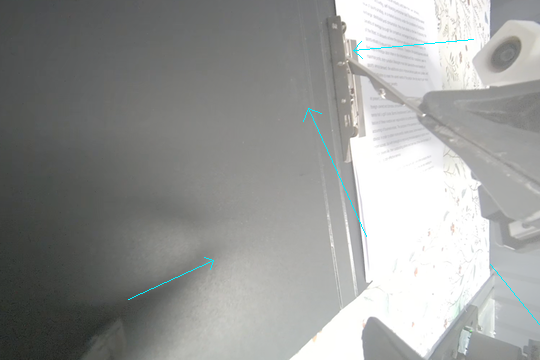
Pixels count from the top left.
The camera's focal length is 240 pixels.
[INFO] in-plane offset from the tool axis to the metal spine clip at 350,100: 8.3 cm right / 6.5 cm up
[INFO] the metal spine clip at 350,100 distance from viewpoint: 18.0 cm
